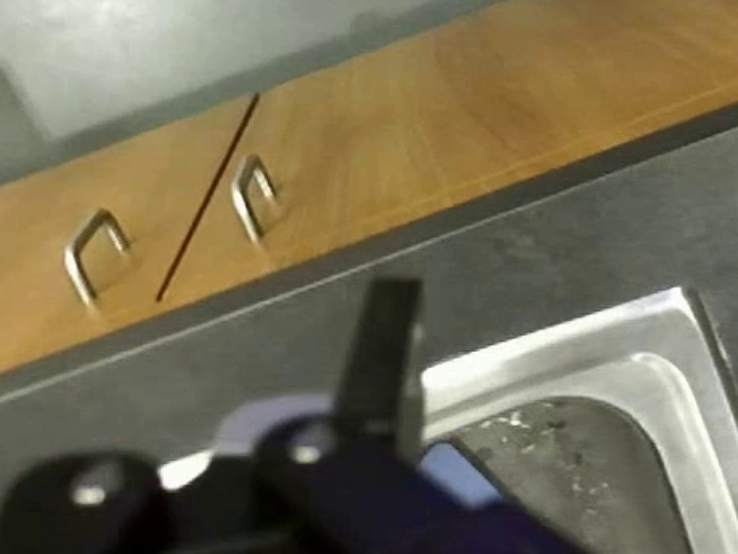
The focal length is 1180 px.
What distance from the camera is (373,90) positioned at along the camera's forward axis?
1.037 m

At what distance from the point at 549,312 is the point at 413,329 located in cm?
39.9

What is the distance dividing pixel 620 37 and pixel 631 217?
378 mm

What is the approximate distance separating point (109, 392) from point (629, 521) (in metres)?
0.324

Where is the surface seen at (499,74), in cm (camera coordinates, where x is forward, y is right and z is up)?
(88.6, 10.0, 15.4)

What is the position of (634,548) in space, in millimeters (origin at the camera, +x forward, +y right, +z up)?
(703, 160, -163)

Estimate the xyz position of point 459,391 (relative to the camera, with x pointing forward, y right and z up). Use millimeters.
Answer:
(541, 42, -52)

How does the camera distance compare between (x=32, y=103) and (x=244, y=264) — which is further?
(x=32, y=103)

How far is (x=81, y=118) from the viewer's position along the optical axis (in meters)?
1.386

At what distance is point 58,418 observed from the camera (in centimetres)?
55.2

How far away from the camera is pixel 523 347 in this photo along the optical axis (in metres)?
0.537

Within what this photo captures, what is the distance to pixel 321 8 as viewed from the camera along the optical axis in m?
1.344

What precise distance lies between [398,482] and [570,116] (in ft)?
1.970

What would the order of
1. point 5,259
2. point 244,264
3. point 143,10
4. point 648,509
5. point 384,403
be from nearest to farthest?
point 384,403 → point 244,264 → point 648,509 → point 5,259 → point 143,10

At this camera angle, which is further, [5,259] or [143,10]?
[143,10]

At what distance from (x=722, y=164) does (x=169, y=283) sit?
30.8 centimetres

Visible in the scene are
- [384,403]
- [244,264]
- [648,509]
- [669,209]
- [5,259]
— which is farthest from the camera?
[5,259]

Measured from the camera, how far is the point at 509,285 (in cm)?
52.9

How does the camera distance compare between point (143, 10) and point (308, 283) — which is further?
point (143, 10)

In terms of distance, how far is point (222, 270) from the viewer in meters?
0.632

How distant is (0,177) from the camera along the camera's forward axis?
1409mm

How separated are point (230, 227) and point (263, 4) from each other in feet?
2.211

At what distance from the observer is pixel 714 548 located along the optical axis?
22.24 inches
